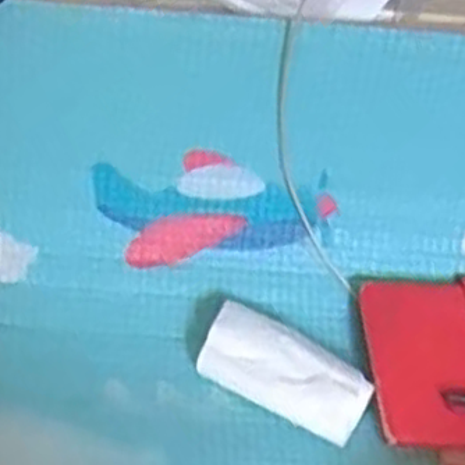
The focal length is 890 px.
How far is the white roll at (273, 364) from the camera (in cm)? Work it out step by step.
Endpoints: (207, 332), (364, 414)
Real span ≈ 14.8 cm
Apparent span = √((364 − 207)² + (414 − 332)²) = 177 px
Depth = focal length × real span / apparent span = 890 × 14.8 / 177 = 74.4 cm
